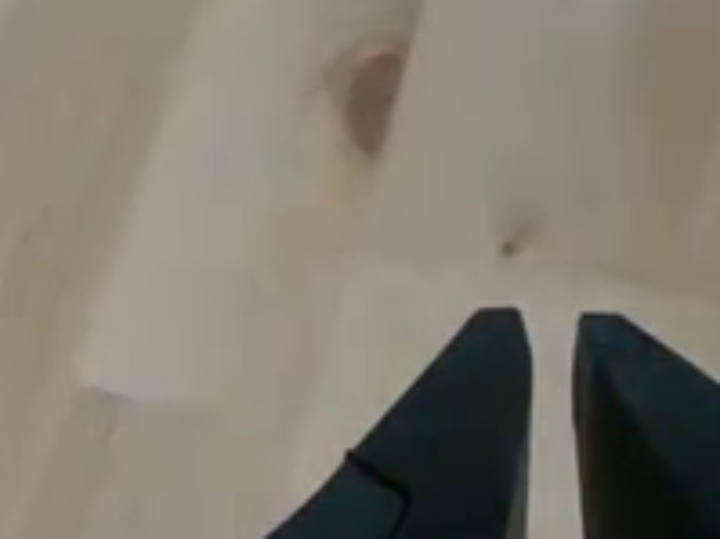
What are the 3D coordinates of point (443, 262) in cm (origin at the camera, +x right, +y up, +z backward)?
(1.6, 0.2, -22.4)

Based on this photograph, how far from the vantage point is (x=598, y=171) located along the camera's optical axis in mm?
229

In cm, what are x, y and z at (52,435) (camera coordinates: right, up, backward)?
(-5.5, -2.9, -21.9)

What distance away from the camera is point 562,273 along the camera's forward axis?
22.2cm

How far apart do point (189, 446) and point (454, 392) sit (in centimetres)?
13.6

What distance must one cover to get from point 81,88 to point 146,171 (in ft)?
0.082

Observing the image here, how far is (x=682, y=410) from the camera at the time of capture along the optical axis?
0.271 feet

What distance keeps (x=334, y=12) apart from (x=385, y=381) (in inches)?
3.21

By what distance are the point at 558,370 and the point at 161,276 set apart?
0.077 meters

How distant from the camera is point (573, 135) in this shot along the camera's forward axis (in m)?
0.232

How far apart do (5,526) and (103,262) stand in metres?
0.051

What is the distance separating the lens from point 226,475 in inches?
8.38

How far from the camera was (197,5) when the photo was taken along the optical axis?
25.1cm

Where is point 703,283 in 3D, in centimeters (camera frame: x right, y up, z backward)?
(6.5, -0.3, -21.8)

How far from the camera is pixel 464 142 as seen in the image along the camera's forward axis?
233mm

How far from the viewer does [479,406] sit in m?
0.084

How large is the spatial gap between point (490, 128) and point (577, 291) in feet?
0.126

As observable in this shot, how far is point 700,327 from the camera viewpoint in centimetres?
21.5
